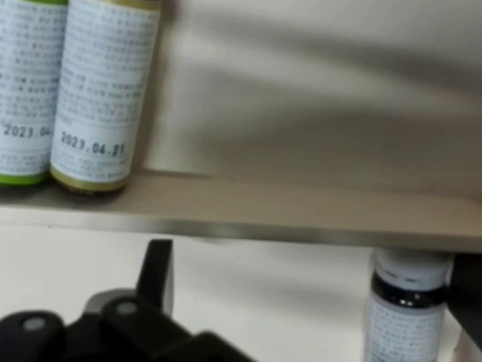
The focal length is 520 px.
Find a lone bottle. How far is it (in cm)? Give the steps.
Location: (406, 324)
Edge pixels: (367, 310), (443, 318)
Size in the image = √((443 − 367)² + (318 − 310)²) = 76 px
True size ≈ 2.5 cm
Depth = focal length × true size ÷ size in the image = 520 × 2.5 ÷ 76 = 17.1 cm
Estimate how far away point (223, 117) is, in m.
0.166
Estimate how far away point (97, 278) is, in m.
0.198
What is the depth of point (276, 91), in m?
0.161
